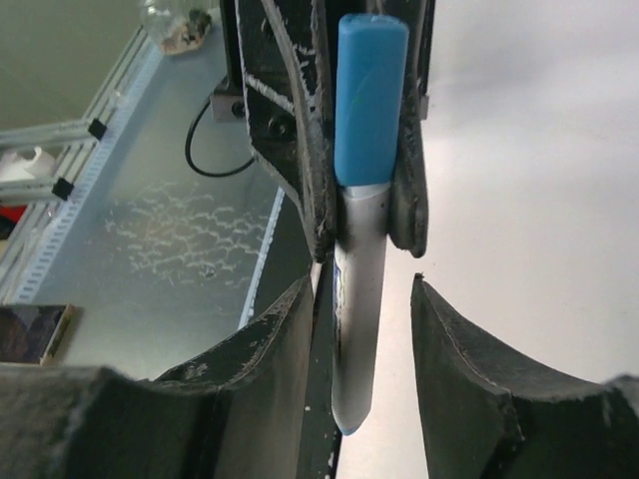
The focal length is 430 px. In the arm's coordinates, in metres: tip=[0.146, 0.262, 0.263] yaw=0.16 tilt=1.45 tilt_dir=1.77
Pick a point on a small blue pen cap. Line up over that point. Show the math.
Small blue pen cap: pixel (373, 34)
Where the gripper would land: (362, 288)
Gap right in the picture ≈ 0.030 m
Gap up in the picture ≈ 0.001 m
Picture right, in the arm's axes = (cos(yaw), sin(yaw)) = (cos(0.16), sin(0.16)) = (0.987, 0.159)
Picture up, in the arm's axes = (-sin(yaw), cos(yaw)) = (-0.159, 0.987)
Move = gap right × picture right + gap up × picture up = 0.030 × (0.987, 0.159) + 0.001 × (-0.159, 0.987) = (0.029, 0.006) m
New position = tip + move = (0.146, 0.262) + (0.029, 0.006) = (0.175, 0.268) m
Distance to move = √(0.029² + 0.006²) = 0.030 m
Lined up to begin with (within 0.02 m)? 0.030 ≥ 0.02, so no
